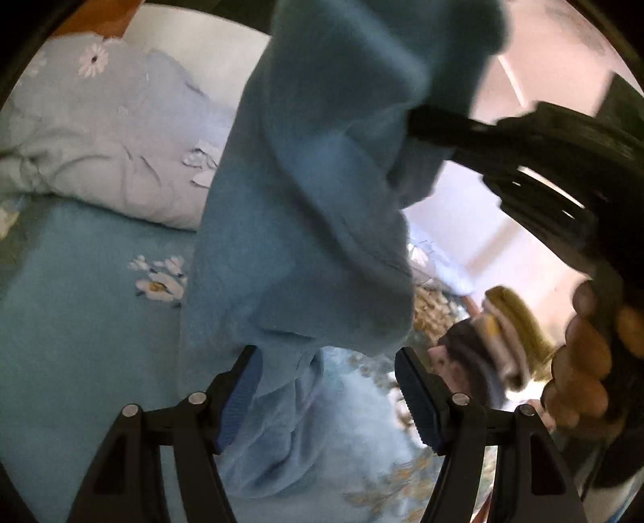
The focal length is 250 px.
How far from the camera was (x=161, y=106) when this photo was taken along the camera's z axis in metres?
0.571

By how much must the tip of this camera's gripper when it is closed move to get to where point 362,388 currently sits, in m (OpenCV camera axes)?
(0.055, 0.124, 0.211)

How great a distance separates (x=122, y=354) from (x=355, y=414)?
298 mm

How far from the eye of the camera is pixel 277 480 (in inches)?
7.25

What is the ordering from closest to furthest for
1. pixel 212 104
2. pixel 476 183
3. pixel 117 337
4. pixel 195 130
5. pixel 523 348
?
pixel 117 337, pixel 523 348, pixel 195 130, pixel 212 104, pixel 476 183

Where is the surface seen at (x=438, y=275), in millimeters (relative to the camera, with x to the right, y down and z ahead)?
(384, -20, 783)

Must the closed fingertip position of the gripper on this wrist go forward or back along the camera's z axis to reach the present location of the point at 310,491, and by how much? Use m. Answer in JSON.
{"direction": "forward", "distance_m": 0.059}

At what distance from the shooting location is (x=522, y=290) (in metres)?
1.625

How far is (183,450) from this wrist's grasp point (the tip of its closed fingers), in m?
0.093

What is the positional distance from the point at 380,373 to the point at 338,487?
21.0 cm

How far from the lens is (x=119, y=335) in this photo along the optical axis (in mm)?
194

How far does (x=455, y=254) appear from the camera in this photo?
2.244 meters

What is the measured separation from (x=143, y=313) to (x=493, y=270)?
7.897ft

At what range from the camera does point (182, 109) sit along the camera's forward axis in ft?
2.182

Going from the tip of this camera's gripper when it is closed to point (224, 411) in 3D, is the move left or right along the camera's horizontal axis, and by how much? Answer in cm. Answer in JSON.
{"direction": "left", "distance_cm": 3.3}

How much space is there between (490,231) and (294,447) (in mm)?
2452

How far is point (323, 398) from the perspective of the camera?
0.295 m

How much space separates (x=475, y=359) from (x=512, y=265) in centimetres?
197.8

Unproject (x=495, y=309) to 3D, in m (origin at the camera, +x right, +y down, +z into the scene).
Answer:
(0.321, 0.053, 0.386)

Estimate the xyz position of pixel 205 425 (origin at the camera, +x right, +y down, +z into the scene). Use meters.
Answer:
(-0.039, 0.047, 0.063)

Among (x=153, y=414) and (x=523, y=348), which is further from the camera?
(x=523, y=348)

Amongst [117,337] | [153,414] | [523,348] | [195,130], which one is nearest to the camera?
[153,414]

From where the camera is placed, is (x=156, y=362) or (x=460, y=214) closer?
(x=156, y=362)

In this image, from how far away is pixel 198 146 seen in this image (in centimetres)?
48.1

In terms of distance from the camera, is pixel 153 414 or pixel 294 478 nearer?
pixel 153 414

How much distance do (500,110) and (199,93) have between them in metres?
2.925

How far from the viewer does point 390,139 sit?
0.100 meters
